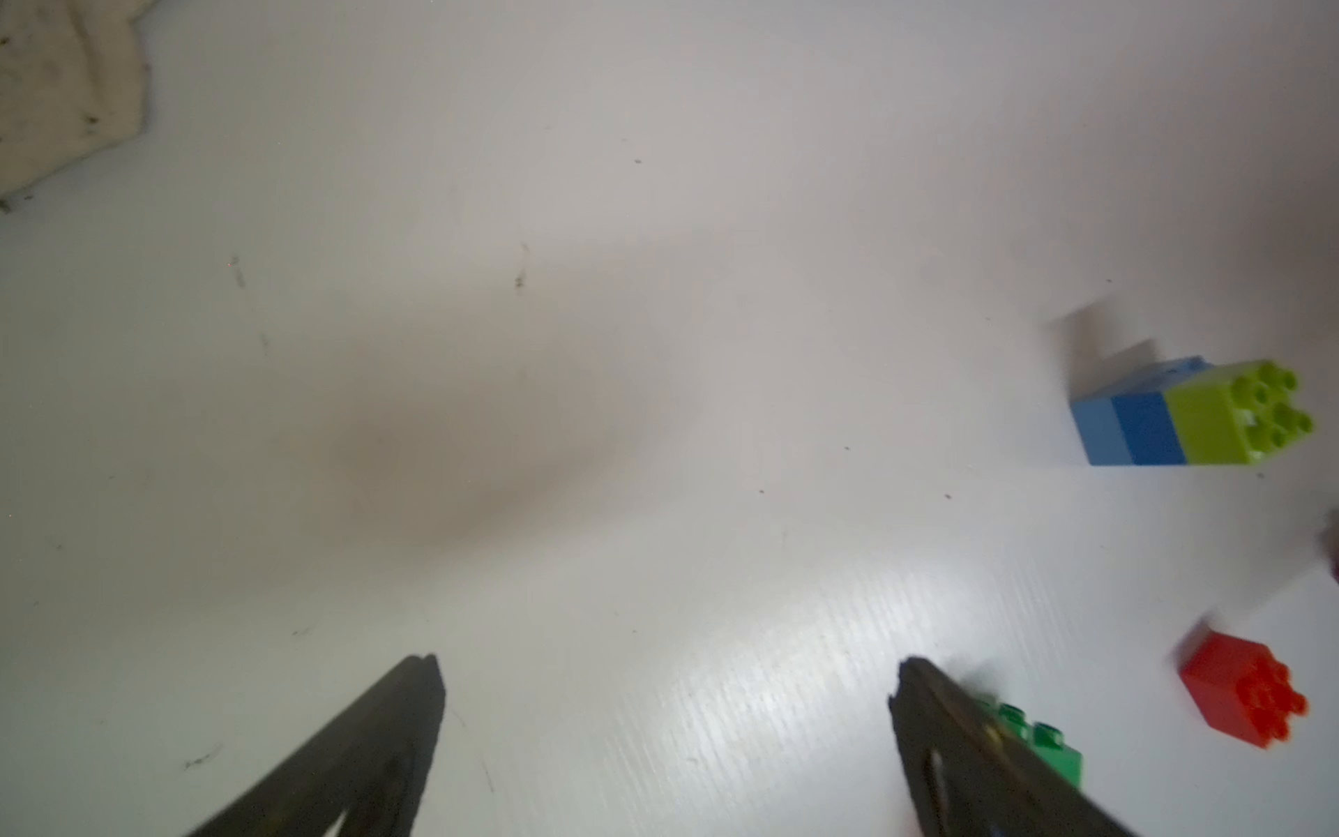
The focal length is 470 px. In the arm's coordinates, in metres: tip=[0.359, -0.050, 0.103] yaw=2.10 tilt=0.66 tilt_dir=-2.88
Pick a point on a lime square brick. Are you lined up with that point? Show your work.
Lime square brick: at (1220, 437)
Where the gripper would land if lowered straight down: (622, 593)
Gap right in the picture ≈ 0.230 m
Gap up in the picture ≈ 0.055 m
Picture right, in the arm's axes = (cos(yaw), sin(yaw)) = (cos(2.10), sin(2.10)) = (-0.505, 0.863)
Picture up, in the arm's axes = (-sin(yaw), cos(yaw)) = (-0.863, -0.505)
Move = gap right × picture right + gap up × picture up = 0.230 × (-0.505, 0.863) + 0.055 × (-0.863, -0.505) = (-0.164, 0.171) m
Goal = tip + move = (0.359, -0.050) + (-0.164, 0.171) = (0.195, 0.121) m
Length of the move = √((-0.164)² + 0.171²) = 0.237 m
Lined up (within 0.02 m)? 0.237 ≥ 0.02, so no
